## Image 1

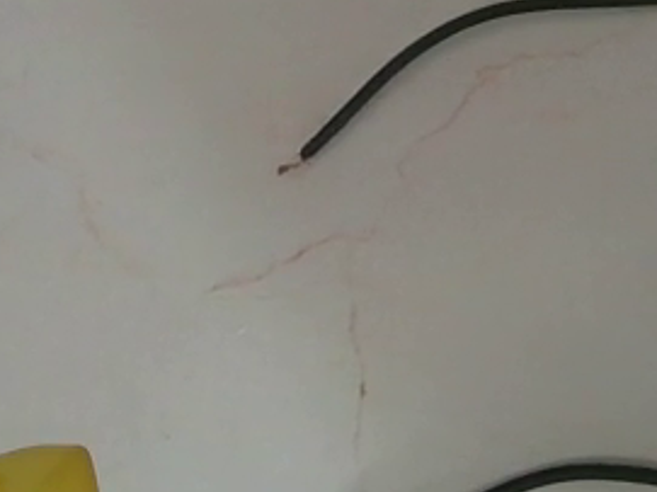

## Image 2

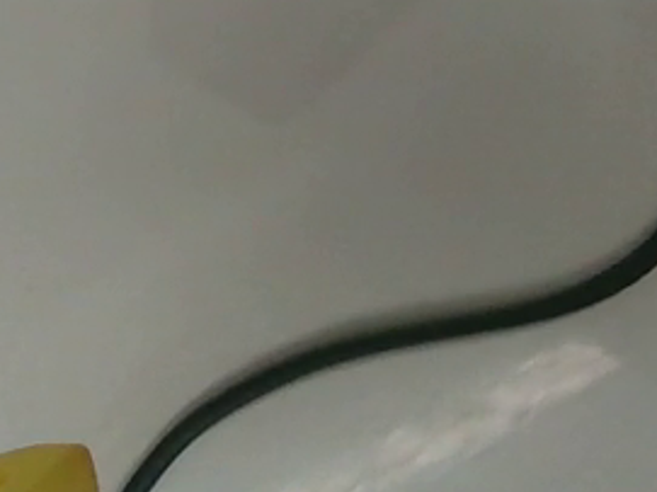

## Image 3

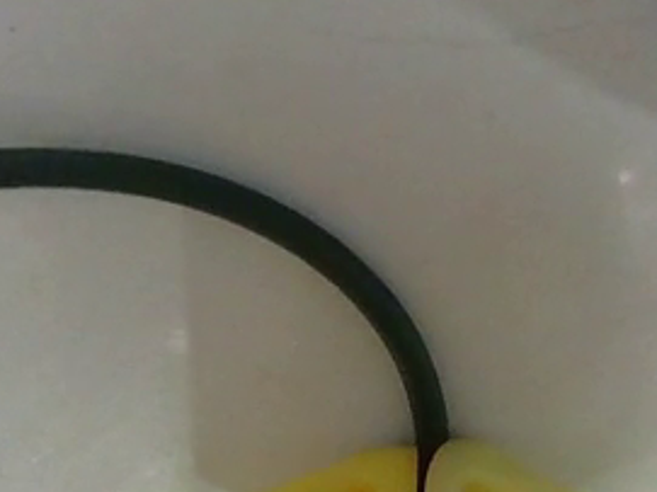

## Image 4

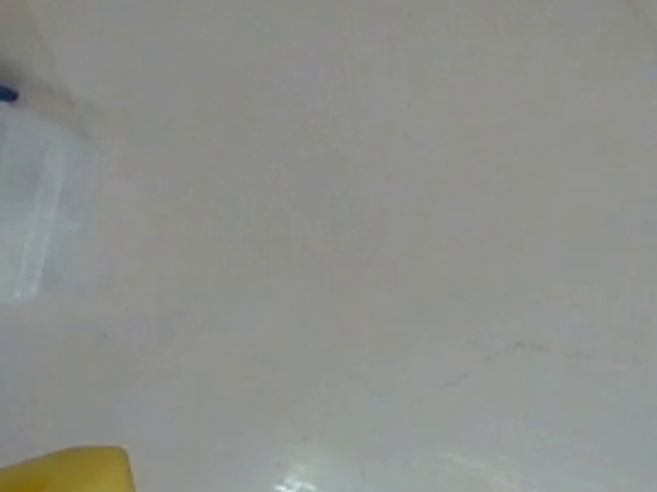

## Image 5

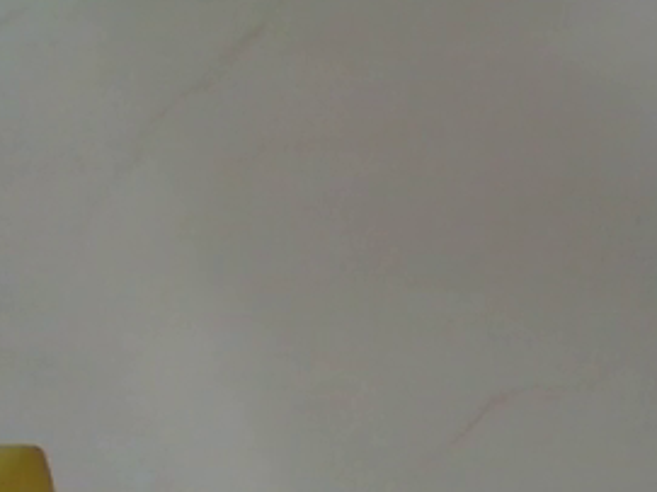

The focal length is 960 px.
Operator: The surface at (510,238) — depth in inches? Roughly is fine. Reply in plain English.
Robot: About 11 inches.
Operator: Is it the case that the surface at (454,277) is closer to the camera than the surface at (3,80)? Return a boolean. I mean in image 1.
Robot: true
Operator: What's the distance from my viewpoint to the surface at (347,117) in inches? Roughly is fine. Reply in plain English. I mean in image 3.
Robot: It's roughly 3 inches from the lens.
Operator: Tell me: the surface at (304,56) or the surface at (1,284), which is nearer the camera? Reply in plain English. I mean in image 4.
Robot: Should be the surface at (304,56).
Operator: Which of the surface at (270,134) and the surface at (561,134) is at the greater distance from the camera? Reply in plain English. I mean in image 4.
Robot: The surface at (270,134), it's more distant.
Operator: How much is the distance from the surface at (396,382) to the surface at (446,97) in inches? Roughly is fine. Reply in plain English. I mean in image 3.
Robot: Somewhere around 1 inch.
